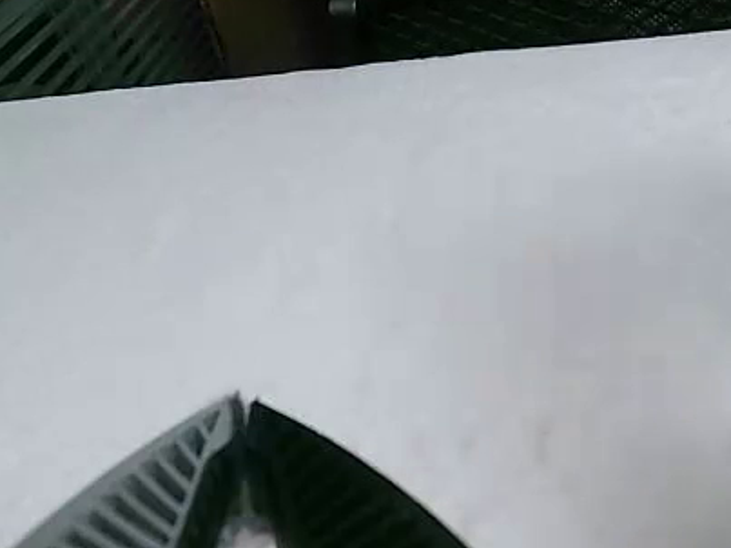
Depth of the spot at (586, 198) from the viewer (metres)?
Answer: 0.351 m.
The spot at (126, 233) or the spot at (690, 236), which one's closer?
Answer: The spot at (690, 236).
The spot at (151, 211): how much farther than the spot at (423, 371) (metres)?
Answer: 0.119 m.
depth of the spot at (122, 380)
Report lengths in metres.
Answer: 0.316 m.
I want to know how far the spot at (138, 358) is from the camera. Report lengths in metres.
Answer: 0.325 m.
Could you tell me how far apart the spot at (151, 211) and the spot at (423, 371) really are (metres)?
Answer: 0.188 m.
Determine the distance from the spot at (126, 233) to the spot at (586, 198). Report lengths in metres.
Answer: 0.216 m.
